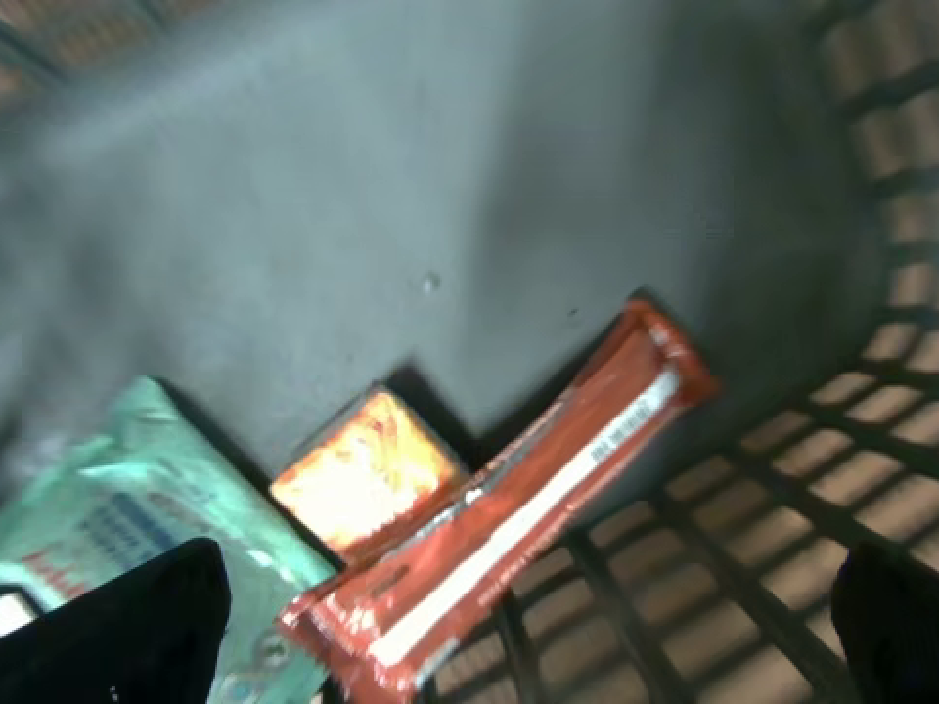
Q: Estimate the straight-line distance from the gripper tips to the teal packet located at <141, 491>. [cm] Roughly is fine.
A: 18cm
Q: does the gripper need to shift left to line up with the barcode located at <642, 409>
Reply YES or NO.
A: NO
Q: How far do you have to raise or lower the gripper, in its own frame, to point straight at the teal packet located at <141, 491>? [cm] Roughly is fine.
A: 6cm down
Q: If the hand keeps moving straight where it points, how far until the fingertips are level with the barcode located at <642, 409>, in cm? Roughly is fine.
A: 13cm
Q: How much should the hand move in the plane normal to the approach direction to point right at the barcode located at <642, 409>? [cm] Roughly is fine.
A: 4cm right, 5cm down
